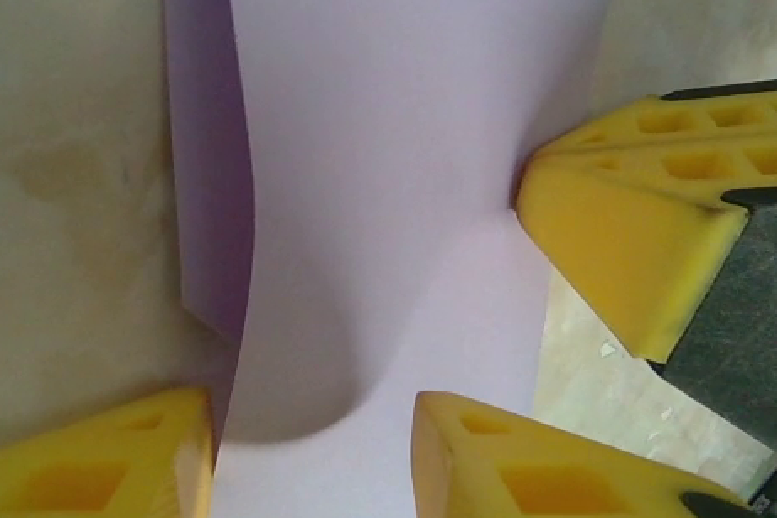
<question>As viewed from the wrist camera, by how much is the paper at [420, 24] above or below the gripper's line in millimetres? Use a full sentence.</question>
<answer>Looking through the wrist camera, the vertical separation between the gripper's forward line and the paper at [420, 24] is 48 mm up.</answer>
<question>How far must the jaws travel forward to reach the level of the paper at [420, 24] in millimetres? Use a full sentence.</question>
<answer>Moving straight along its axis, the tool tip reaches the level of the paper at [420, 24] after 37 mm.</answer>
<question>What direction, left or right, puts the gripper in line with the paper at [420, 24]? Use a full sentence.</question>
<answer>Relative to the end effector, the paper at [420, 24] falls on the right.</answer>
